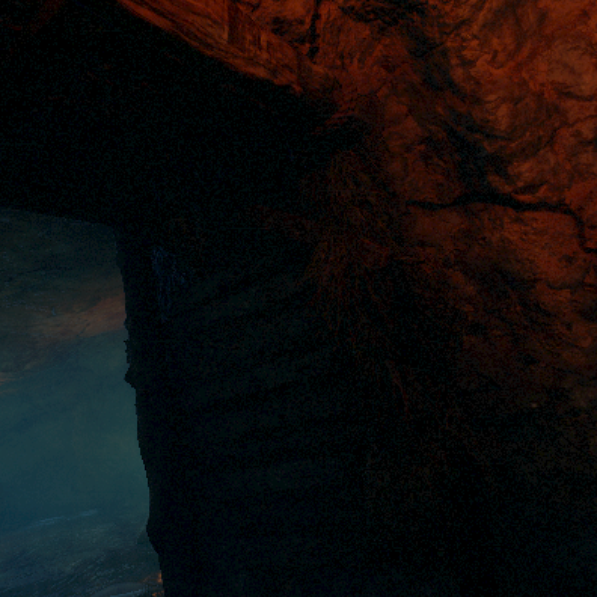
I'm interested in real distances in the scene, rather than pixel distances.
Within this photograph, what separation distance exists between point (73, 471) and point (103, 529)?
9697mm

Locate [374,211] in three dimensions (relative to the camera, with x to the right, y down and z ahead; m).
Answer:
(0.52, -0.63, 3.44)

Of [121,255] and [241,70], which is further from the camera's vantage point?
[121,255]

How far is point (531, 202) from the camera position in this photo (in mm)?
3197

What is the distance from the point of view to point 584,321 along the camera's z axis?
325 centimetres

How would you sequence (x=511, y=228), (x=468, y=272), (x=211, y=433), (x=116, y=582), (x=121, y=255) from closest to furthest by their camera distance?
(x=511, y=228), (x=468, y=272), (x=211, y=433), (x=121, y=255), (x=116, y=582)

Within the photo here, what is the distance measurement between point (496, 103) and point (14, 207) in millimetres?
3839

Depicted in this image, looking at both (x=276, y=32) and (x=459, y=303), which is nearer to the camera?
(x=276, y=32)

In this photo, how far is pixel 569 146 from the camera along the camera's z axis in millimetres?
3210

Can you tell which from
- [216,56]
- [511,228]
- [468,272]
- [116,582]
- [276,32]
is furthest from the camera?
[116,582]

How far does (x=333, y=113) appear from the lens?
313 centimetres

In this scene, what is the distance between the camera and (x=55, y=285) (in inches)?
324

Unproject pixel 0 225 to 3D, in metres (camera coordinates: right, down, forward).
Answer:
(-3.94, -0.97, 5.90)

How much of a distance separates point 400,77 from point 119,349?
15125mm

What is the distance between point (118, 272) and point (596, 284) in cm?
740

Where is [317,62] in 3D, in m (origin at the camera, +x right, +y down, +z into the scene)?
(0.13, -1.69, 3.29)

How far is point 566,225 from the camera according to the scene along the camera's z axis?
3.21m

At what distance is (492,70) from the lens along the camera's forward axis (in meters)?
3.08

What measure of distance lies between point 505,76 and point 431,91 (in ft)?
1.63

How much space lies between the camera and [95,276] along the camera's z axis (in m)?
8.28

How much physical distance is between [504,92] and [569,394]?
6.43 ft

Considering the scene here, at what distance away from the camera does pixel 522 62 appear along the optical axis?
3.14 m

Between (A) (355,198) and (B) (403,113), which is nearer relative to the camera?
(A) (355,198)
